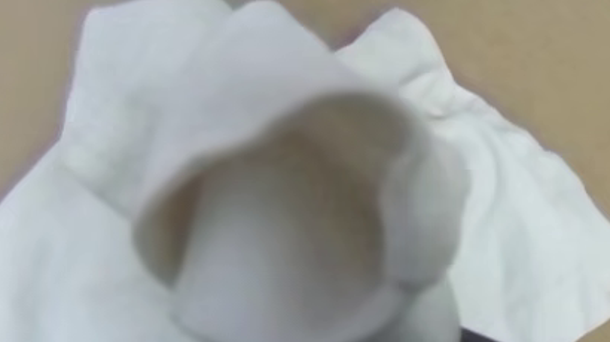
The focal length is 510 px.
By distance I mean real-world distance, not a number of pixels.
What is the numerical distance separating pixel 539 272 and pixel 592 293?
0.046 m

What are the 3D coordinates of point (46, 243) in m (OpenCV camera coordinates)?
(-0.120, 0.030, 0.214)

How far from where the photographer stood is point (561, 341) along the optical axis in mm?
249

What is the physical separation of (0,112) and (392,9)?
0.723 ft

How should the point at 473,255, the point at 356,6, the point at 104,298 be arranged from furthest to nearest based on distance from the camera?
the point at 356,6
the point at 473,255
the point at 104,298

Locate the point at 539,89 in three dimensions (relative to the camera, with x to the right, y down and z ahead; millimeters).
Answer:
(152, -55, 309)

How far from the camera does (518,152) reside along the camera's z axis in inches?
10.91

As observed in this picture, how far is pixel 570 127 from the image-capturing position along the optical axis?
308 millimetres

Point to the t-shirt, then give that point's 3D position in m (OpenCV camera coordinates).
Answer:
[136, 293], at (-0.076, 0.052, 0.214)

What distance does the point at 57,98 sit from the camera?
9.25 inches

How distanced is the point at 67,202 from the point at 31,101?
57 millimetres

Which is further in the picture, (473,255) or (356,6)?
(356,6)

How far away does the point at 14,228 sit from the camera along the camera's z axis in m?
0.212

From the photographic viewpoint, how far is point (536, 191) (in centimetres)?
27.1

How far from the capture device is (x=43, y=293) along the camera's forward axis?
0.208 m

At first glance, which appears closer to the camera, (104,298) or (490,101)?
(104,298)

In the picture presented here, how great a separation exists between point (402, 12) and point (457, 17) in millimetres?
51

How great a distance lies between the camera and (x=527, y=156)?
0.278 meters
